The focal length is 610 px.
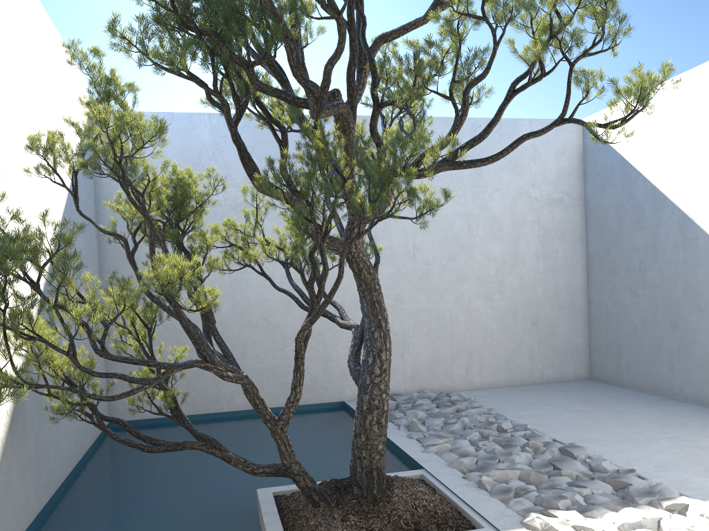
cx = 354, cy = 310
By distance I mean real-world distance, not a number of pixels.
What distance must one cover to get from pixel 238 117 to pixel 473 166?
91 centimetres

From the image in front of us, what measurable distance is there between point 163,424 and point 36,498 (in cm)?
228

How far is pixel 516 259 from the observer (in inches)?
249

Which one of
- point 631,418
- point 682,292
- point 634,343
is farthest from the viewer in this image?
point 634,343

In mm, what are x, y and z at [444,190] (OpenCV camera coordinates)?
(312, -417, 2134)

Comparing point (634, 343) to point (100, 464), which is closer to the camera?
point (100, 464)

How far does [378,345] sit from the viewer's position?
9.66 feet

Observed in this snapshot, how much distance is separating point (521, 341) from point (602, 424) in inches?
73.7

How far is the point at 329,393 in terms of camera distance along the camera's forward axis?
19.4 ft

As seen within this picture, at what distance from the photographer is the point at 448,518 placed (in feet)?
9.46

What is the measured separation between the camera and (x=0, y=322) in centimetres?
169

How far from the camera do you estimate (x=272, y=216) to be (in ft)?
18.8

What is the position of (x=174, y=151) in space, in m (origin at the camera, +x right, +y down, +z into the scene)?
(-1.62, -1.43, 5.52)

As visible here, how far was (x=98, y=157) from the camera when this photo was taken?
2067 mm

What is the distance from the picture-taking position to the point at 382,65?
8.03ft

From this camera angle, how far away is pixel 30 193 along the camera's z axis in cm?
340

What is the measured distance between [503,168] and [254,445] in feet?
12.3

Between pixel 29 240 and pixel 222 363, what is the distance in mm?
1114

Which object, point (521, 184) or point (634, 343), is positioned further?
point (521, 184)

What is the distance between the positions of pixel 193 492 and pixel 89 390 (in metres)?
1.62

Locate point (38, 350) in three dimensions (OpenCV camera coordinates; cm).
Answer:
(-139, 18, 269)

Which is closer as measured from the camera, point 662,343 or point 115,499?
point 115,499

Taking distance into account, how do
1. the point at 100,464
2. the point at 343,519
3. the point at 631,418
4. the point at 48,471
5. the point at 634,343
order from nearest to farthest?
the point at 343,519 → the point at 48,471 → the point at 100,464 → the point at 631,418 → the point at 634,343
